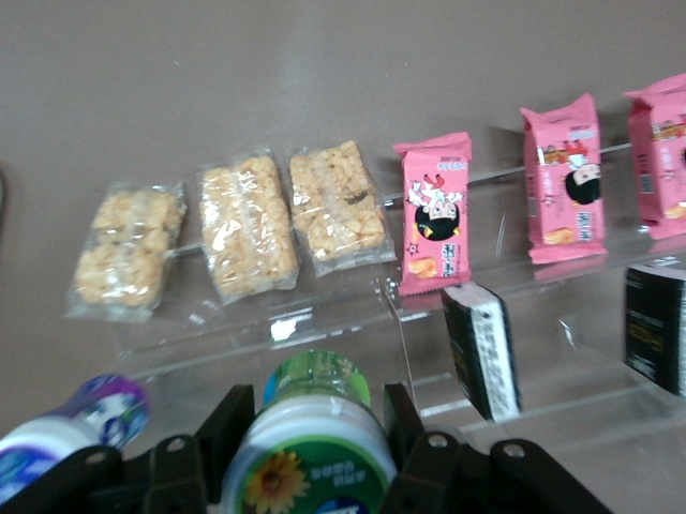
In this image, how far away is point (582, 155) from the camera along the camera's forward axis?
303mm

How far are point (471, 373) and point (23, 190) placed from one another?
396 millimetres

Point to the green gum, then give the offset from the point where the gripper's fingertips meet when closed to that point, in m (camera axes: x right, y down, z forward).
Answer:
(311, 450), offset (-0.001, 0.002, -0.036)

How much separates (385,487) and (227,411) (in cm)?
5.2

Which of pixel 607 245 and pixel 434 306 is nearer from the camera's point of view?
pixel 434 306

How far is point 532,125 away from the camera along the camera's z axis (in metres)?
0.30

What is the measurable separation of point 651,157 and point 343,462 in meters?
0.33

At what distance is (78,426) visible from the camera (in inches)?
8.66

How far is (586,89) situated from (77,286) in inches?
18.01

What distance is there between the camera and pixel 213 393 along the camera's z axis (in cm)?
37.7

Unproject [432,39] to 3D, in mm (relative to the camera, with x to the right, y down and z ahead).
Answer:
(74, -191, 358)

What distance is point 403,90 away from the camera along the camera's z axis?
36.1 cm

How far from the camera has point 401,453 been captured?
0.379ft

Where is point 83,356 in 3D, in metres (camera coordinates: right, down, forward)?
(-0.241, 0.090, 0.372)

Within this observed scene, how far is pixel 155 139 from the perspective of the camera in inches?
14.08

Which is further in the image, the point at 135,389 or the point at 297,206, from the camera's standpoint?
the point at 297,206

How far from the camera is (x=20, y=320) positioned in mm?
367
